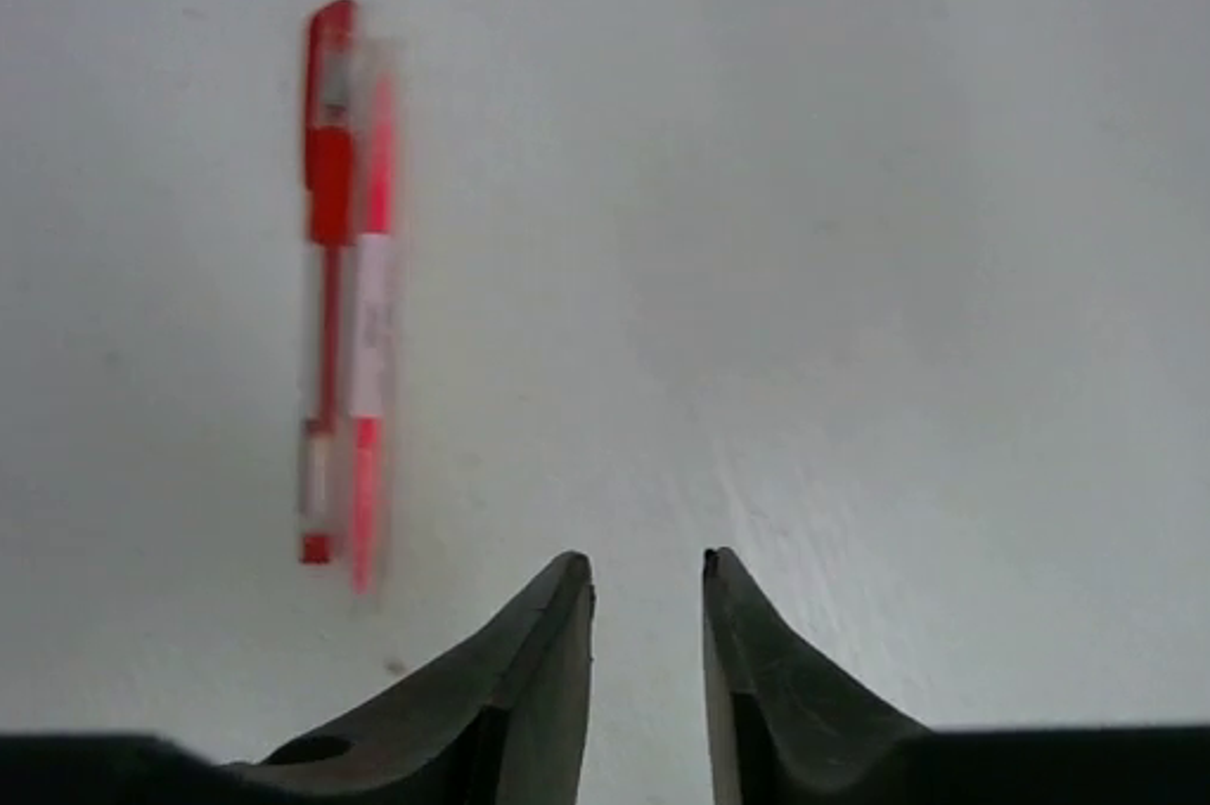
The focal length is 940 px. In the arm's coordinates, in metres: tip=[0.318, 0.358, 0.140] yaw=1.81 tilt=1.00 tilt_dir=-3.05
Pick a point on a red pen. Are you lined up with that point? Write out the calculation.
Red pen: at (330, 34)
Going straight down, the gripper lands at: (575, 565)
Gap right in the picture ≈ -0.068 m
Gap up in the picture ≈ 0.145 m
Picture right, in the arm's axes = (cos(yaw), sin(yaw)) = (cos(1.81), sin(1.81)) = (-0.237, 0.972)
Picture up, in the arm's axes = (-sin(yaw), cos(yaw)) = (-0.972, -0.237)
Move = gap right · picture right + gap up · picture up = -0.068 · (-0.237, 0.972) + 0.145 · (-0.972, -0.237) = (-0.125, -0.100) m
Target = tip + move = (0.318, 0.358) + (-0.125, -0.100) = (0.193, 0.258) m
Distance to move = √((-0.125)² + (-0.100)²) = 0.160 m
Lined up (within 0.02 m)? 0.160 ≥ 0.02, so no
